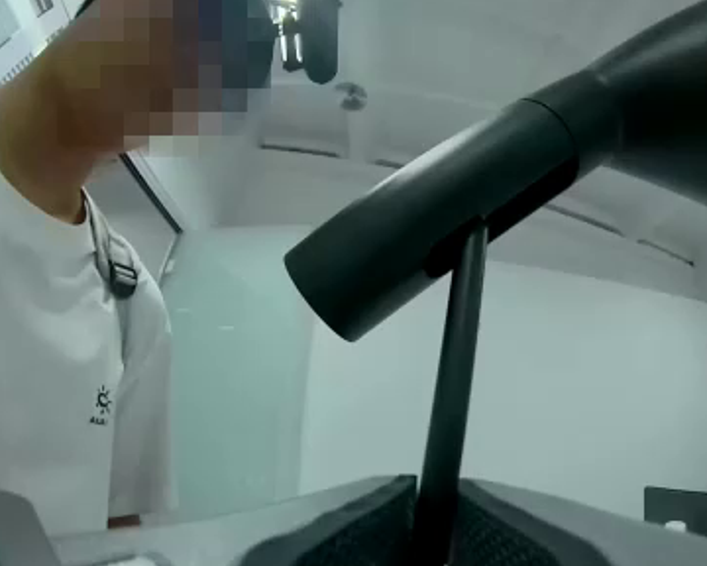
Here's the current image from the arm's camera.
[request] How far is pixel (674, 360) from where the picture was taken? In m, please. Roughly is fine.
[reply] Approximately 1.55 metres.
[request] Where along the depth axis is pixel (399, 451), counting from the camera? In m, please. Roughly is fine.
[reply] Approximately 1.46 metres.
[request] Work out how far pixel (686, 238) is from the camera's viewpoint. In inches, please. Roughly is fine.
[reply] Approximately 87 inches.
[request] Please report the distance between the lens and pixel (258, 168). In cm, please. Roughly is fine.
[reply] Approximately 275 centimetres.
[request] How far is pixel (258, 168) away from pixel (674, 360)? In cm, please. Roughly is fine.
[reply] Approximately 413 centimetres.
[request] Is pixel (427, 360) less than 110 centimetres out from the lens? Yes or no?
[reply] No.
